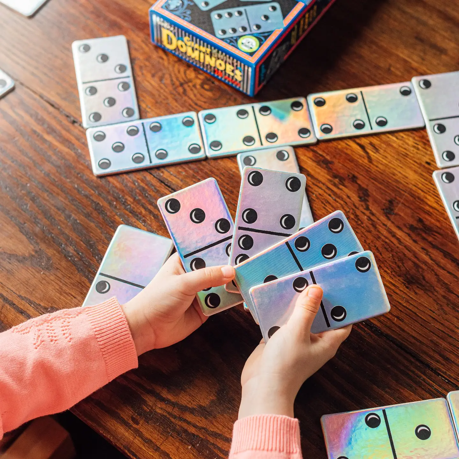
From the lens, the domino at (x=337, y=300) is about 52 centimeters away.
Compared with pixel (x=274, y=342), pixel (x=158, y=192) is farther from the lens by 9 centimeters.
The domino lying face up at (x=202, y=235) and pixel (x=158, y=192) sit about 7 centimeters from each other.
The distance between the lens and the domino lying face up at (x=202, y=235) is 54 centimeters.
